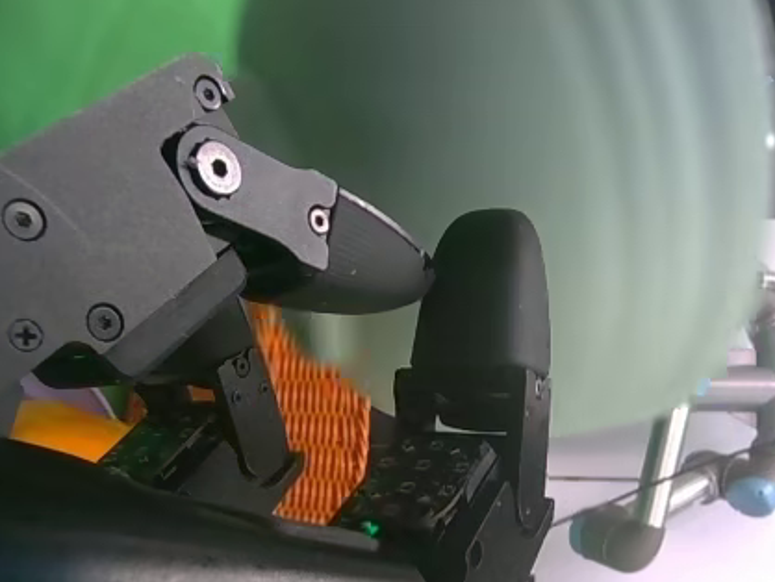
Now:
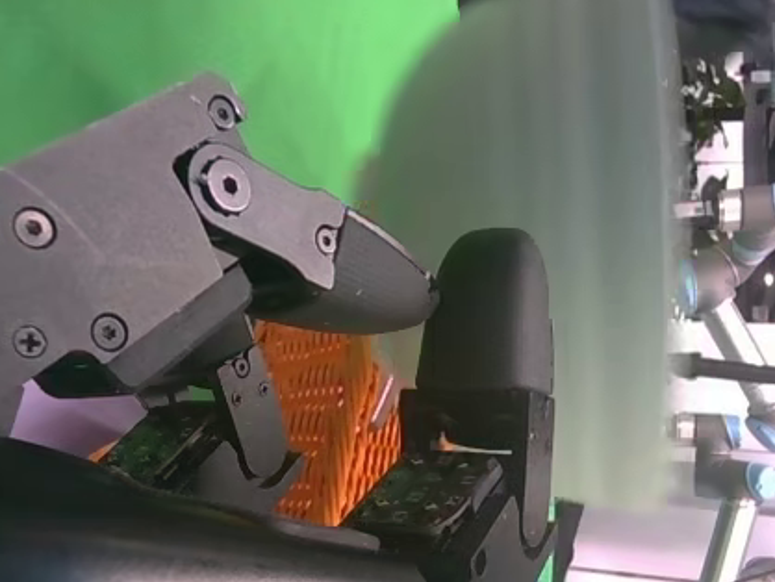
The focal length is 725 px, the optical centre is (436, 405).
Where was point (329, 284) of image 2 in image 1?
moved
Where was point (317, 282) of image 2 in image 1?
moved
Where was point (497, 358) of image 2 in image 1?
moved
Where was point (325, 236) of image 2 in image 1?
moved
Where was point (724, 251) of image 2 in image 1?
hidden
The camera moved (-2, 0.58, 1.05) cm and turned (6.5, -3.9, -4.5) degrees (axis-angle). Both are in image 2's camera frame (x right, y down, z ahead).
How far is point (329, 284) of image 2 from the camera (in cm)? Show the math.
Same point in image 1: it moved, so can't triangulate
Depth by eye ~ 13.5 cm
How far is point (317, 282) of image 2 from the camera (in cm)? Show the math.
Same point in image 1: it moved, so can't triangulate
Depth by eye ~ 13.2 cm
